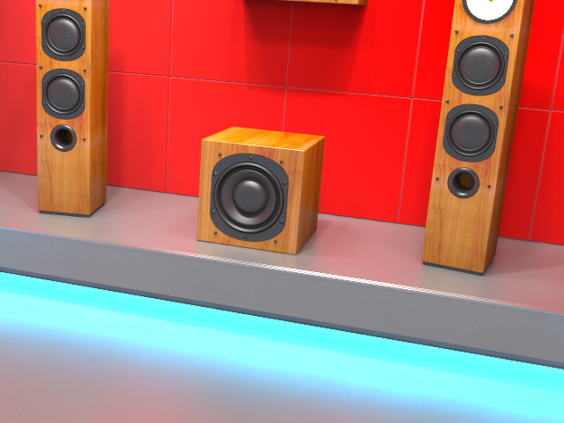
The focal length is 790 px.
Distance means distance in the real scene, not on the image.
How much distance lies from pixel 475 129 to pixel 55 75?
1.47 m

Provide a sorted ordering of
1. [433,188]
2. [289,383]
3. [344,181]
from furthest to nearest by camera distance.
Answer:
1. [344,181]
2. [433,188]
3. [289,383]

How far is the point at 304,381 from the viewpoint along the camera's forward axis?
233cm

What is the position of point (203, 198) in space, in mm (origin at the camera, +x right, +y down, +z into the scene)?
(-270, -45, 2726)

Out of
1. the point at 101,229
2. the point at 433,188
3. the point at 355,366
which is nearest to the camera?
the point at 355,366

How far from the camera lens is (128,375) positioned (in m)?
2.27

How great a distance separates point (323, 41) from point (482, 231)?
3.34 feet

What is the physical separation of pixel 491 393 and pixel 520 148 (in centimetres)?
106

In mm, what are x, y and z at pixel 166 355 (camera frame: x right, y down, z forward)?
(-357, 446, 2420)

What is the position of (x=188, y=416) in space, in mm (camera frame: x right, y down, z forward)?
(-247, 542, 2072)

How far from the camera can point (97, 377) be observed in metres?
2.24

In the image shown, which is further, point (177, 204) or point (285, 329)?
point (177, 204)

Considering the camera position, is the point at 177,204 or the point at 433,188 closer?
the point at 433,188

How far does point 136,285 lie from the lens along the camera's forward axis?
2.67 meters

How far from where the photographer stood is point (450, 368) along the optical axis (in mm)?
2510

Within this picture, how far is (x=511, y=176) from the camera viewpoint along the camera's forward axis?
3066 mm

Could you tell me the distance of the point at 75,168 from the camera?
290 centimetres

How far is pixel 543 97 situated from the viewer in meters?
2.98

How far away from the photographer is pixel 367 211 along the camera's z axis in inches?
127

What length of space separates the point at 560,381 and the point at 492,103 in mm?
880

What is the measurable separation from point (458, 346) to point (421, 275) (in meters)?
0.28

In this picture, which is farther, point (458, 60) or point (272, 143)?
point (272, 143)

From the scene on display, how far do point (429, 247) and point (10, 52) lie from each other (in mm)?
2043
